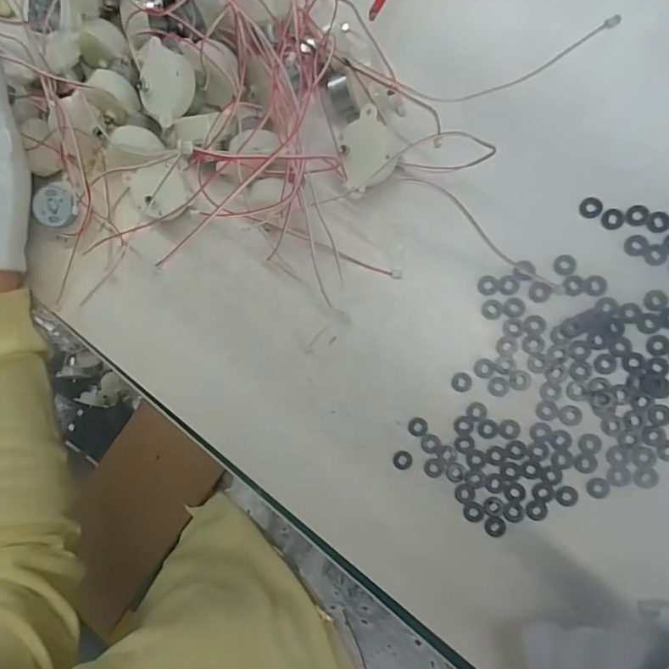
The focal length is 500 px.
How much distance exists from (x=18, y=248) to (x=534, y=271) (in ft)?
0.977

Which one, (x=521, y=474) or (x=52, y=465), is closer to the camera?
(x=521, y=474)

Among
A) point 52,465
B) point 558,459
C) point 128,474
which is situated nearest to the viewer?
point 558,459

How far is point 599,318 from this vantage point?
28.6 cm

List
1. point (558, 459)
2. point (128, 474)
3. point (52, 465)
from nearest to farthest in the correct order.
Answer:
point (558, 459) → point (52, 465) → point (128, 474)

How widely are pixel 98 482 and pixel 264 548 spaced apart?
30.6 cm

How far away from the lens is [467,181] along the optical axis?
301 millimetres

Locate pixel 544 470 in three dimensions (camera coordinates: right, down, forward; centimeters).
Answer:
(10.9, 7.4, 28.6)

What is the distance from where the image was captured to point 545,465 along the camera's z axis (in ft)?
0.938

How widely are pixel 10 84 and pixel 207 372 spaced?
0.221 meters

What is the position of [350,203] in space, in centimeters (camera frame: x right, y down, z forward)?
(0.7, -7.5, 30.1)

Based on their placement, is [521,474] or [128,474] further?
[128,474]

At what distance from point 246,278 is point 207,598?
0.198 m

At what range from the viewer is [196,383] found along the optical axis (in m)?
0.304

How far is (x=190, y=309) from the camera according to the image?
0.306 m

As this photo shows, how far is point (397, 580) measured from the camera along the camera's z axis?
0.288 metres

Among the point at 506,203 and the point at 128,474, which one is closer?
the point at 506,203

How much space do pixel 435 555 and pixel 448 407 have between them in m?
0.083

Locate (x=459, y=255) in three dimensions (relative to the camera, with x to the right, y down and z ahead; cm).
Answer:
(6.5, -4.2, 29.3)

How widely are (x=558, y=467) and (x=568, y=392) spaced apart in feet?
0.133

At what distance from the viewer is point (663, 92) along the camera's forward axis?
11.41 inches

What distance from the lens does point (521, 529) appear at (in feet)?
0.924

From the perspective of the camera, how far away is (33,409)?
0.304m
